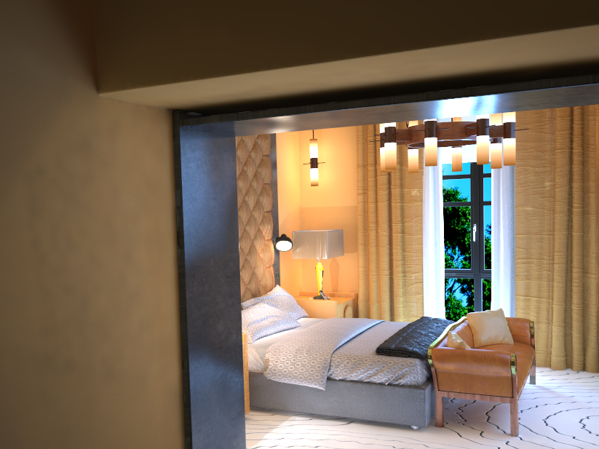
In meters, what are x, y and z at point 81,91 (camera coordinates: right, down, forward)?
(-0.93, -0.57, 2.76)

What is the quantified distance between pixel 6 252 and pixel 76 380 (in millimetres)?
654

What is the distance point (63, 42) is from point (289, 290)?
5057 millimetres

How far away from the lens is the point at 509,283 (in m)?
6.62

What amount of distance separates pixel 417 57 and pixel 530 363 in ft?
12.3

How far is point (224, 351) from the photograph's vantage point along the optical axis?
3703mm

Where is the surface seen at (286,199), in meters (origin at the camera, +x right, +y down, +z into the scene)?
(-0.15, -0.28, 7.39)

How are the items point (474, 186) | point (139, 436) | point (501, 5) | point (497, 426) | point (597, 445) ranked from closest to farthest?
point (501, 5)
point (139, 436)
point (597, 445)
point (497, 426)
point (474, 186)

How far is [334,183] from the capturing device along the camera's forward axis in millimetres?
7549

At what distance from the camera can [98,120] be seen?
285cm

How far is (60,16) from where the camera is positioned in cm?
266

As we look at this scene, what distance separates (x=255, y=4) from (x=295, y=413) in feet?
11.7

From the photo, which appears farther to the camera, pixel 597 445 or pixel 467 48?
pixel 597 445

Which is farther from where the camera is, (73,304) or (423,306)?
(423,306)

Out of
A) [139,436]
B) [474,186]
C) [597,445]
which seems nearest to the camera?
[139,436]

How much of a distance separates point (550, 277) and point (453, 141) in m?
2.05

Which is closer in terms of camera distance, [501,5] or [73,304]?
[501,5]

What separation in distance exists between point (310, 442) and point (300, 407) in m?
0.57

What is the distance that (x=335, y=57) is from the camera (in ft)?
7.85

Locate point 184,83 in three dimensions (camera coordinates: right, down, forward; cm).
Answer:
(-48, -58, 269)

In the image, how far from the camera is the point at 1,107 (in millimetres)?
2373

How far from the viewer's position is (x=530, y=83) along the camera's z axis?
2641 mm

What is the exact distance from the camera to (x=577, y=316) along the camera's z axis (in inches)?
248
